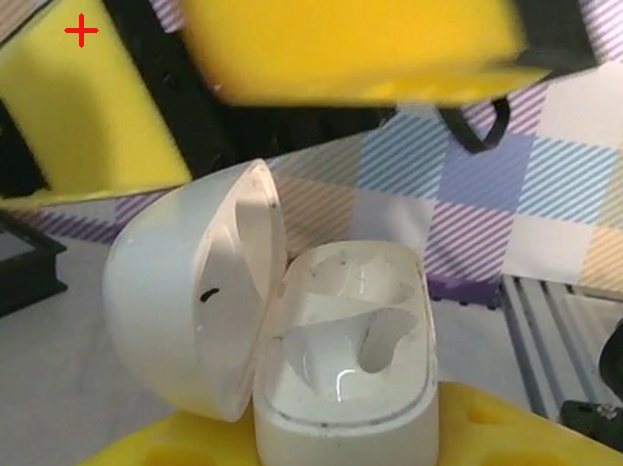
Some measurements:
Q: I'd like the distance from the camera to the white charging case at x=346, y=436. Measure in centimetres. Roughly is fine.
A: ~6 cm.
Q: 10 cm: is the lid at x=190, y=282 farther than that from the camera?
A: No.
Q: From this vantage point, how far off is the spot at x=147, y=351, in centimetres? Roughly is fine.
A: ~7 cm.
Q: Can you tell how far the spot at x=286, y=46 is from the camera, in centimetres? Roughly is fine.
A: ~7 cm.
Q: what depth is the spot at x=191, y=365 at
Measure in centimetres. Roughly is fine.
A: ~6 cm.
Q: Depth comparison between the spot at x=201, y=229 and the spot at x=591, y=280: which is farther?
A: The spot at x=591, y=280.
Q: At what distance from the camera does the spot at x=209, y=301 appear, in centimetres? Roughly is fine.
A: ~7 cm.
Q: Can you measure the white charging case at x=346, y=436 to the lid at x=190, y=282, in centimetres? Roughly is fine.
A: ~2 cm.
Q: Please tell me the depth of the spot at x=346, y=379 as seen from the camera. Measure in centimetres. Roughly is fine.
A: ~7 cm.
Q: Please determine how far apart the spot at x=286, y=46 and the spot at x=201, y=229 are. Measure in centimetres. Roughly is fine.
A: ~2 cm.
